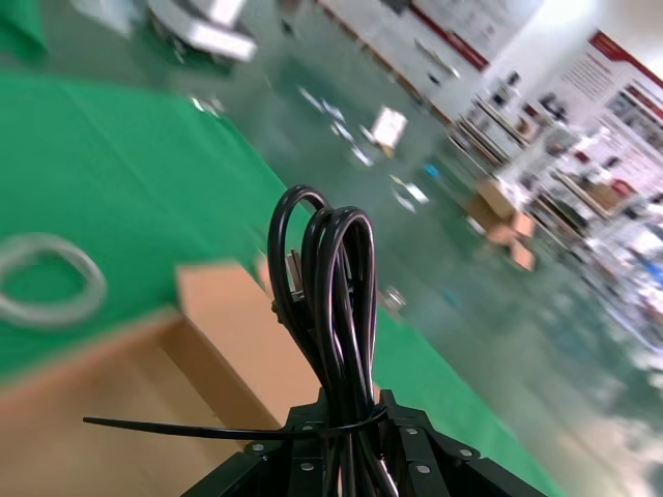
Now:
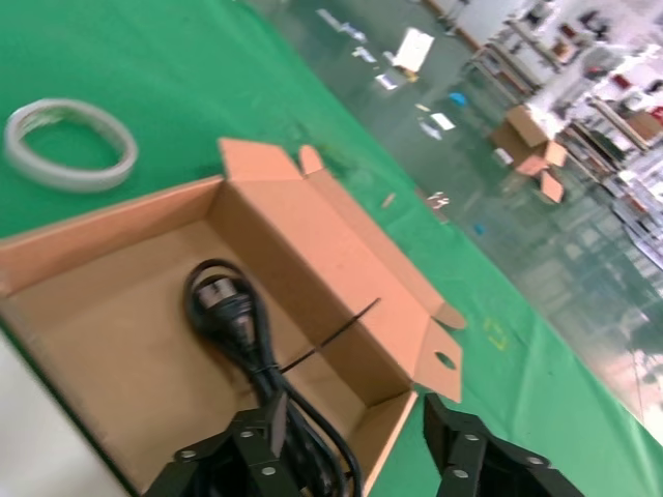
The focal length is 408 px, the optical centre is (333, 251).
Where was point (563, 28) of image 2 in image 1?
[525, 108]
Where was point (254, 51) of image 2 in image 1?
[224, 162]
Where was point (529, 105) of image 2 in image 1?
[498, 177]
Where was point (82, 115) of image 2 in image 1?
[55, 249]
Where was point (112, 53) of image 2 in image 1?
[90, 181]
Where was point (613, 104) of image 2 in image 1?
[575, 177]
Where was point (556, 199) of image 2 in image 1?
[527, 266]
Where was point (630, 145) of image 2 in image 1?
[592, 214]
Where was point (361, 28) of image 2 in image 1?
[337, 104]
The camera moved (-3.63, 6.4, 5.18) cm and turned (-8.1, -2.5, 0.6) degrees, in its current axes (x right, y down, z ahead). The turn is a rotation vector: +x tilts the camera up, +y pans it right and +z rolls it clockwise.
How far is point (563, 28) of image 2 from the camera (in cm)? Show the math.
In image 1: (525, 108)
Lens distortion: small
Corrected for the turn = (525, 108) rotated by (8.1, 2.5, -0.6) degrees = (559, 33)
Parallax in y = 33 - 28 = 5 px, too small to triangulate
Estimated depth ≈ 584.7 cm
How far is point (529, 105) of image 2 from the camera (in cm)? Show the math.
In image 1: (498, 177)
Lens distortion: small
Corrected for the turn = (498, 177) rotated by (8.1, 2.5, -0.6) degrees = (525, 111)
Parallax in y = 111 - 105 = 6 px, too small to triangulate
Estimated depth ≈ 487.6 cm
